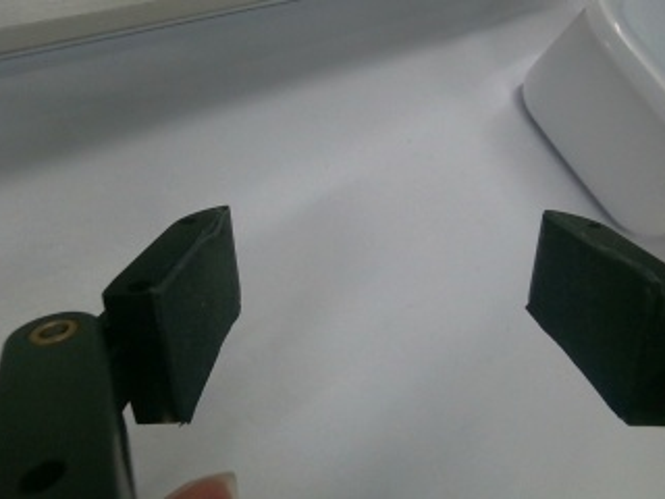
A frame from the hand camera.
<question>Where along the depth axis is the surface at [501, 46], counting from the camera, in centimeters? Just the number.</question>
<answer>27.1</answer>
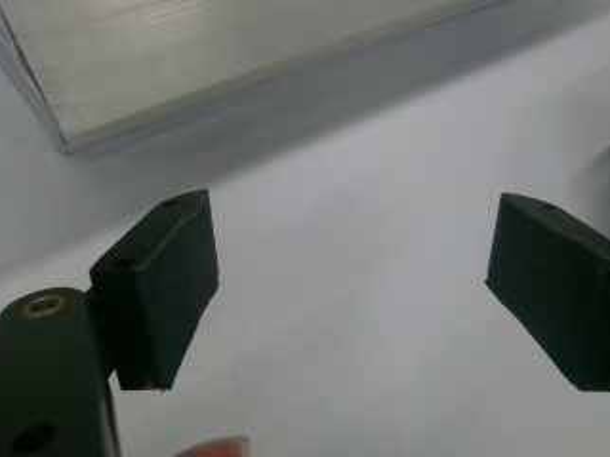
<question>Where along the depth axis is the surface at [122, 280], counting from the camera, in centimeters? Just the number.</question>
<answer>7.3</answer>
